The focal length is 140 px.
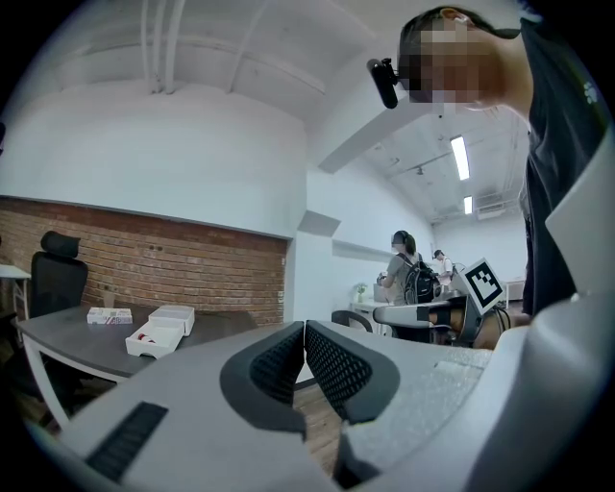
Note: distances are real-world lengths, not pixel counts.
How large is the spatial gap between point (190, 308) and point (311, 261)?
1.005 meters

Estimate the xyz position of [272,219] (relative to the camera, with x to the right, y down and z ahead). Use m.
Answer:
(-0.307, -0.243, 1.239)

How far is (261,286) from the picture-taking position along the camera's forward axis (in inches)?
48.79

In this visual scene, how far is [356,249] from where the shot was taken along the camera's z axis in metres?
1.901

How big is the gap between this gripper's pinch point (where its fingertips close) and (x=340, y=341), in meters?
0.039

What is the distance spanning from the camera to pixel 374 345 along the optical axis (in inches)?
2.58

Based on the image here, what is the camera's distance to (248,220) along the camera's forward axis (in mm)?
1123

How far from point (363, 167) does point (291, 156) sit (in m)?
1.467

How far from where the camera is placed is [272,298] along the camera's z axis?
1275 mm

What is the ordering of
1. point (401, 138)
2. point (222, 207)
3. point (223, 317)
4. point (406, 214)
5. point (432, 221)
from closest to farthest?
point (223, 317)
point (222, 207)
point (401, 138)
point (406, 214)
point (432, 221)

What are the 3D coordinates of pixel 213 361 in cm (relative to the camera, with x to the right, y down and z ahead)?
(-4.1, 5.1, 4.7)

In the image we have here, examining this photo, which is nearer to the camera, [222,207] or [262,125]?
[222,207]

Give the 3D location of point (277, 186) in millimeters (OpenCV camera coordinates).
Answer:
(-288, -578, 1310)

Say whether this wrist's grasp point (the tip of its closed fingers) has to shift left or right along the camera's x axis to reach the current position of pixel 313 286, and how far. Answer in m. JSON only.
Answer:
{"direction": "right", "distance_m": 0.050}

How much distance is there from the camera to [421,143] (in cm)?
170.9

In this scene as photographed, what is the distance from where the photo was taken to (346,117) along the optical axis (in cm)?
104.7

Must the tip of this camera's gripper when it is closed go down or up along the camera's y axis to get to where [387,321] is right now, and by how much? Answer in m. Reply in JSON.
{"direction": "down", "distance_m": 0.049}

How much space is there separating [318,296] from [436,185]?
377.3 centimetres

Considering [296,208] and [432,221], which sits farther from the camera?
[432,221]

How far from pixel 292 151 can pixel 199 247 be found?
1.390m

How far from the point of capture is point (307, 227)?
1316 millimetres

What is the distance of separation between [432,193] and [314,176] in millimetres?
3616

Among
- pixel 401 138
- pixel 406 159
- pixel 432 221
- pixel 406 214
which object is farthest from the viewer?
pixel 432 221

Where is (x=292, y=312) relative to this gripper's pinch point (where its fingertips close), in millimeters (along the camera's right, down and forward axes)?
(-134, 506, 1057)

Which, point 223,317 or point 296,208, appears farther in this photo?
point 296,208

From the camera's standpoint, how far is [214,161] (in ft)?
3.314

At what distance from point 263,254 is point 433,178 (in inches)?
146.14
